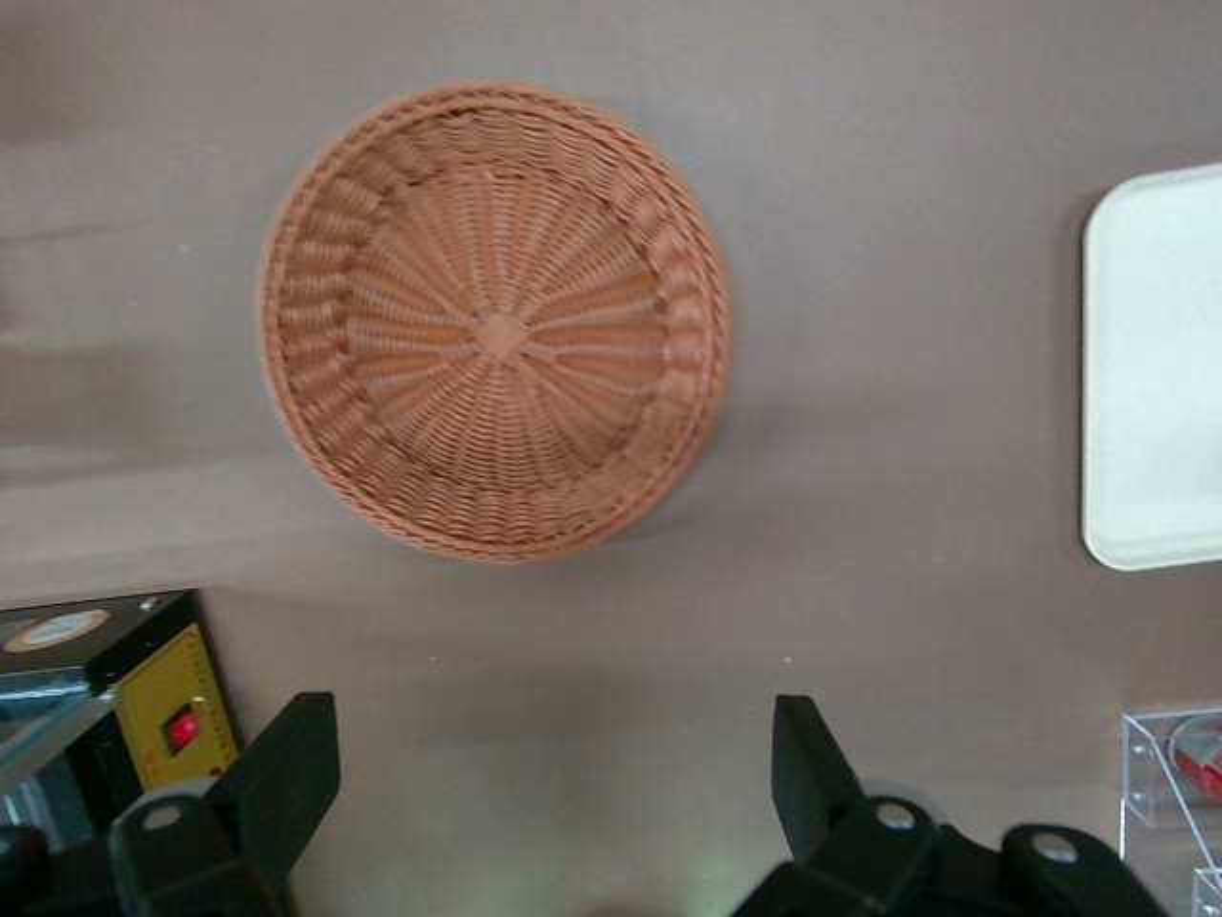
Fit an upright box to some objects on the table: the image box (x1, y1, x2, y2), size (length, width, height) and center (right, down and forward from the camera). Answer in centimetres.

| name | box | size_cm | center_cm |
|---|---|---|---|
| round wicker basket | [260, 82, 731, 564] | [28.2, 28.1, 5.7] | [-7.2, -8.0, 48.4] |

